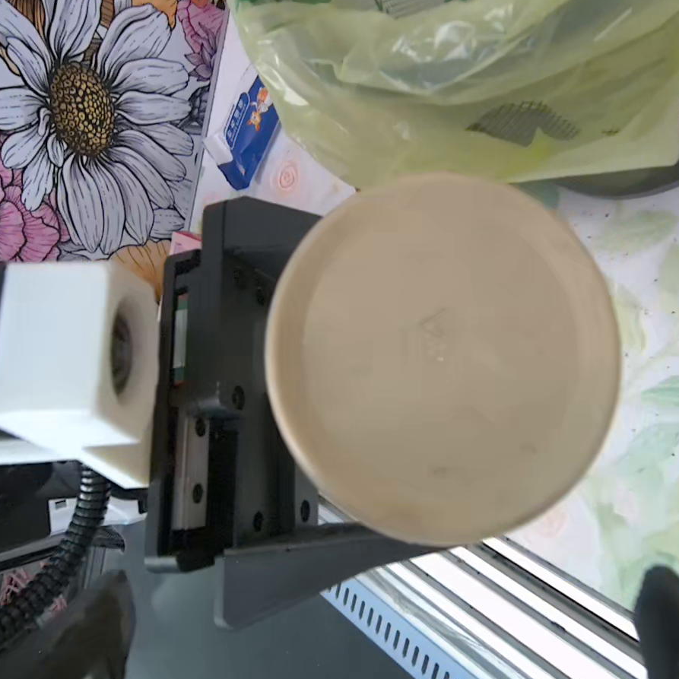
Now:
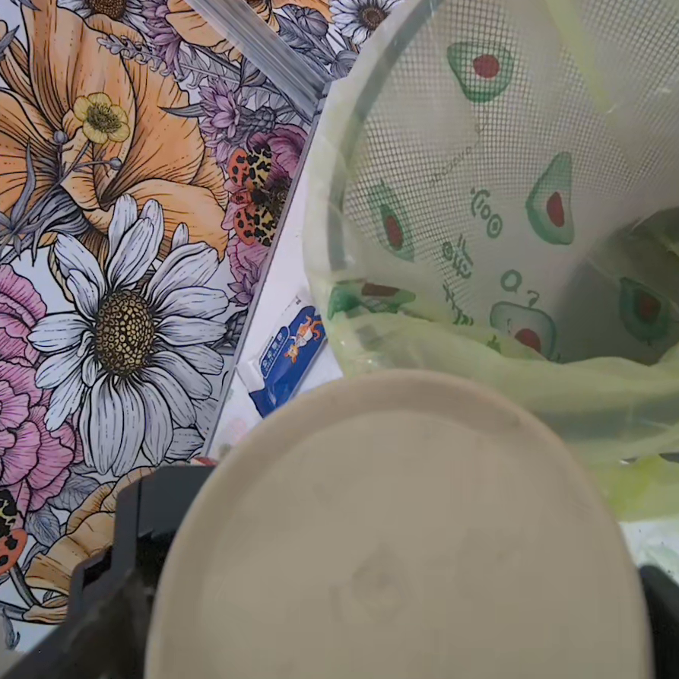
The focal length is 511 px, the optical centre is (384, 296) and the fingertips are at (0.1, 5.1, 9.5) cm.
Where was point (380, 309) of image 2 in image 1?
[288, 0]
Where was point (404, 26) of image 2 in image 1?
out of view
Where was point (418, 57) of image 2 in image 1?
out of view
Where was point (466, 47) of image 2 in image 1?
out of view
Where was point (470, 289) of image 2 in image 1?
[409, 8]
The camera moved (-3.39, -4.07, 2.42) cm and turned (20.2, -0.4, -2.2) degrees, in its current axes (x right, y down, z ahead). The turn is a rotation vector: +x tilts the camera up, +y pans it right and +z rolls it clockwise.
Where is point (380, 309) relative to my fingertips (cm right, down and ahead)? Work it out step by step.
In image 1: (288, 0)
Lens distortion: small, but non-square pixels can throw off triangulation
Estimated depth ≈ 21.9 cm
Right of the camera = (x − centre x) × depth ÷ focal length = (380 − 384) × 21.9 ÷ 511 = -0.2 cm
Down from the camera = (y − centre y) × depth ÷ focal length = (309 − 296) × 21.9 ÷ 511 = 0.6 cm
Offset = (right, down, depth) − fingertips = (-0.2, 0.6, 21.9) − (0.1, 5.1, 9.5) = (-0.3, -4.5, 12.4) cm
Between the fingers? no
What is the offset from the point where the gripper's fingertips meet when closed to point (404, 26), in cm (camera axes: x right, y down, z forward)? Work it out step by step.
In image 1: out of view, so can't triangulate
Estimated depth ≈ 26.2 cm
Right of the camera ≈ 1.0 cm
Down from the camera ≈ -12.9 cm
Offset = (right, down, depth) − fingertips = (1.0, -12.9, 26.2) − (0.1, 5.1, 9.5) = (0.9, -18.0, 16.7) cm
Between the fingers? no
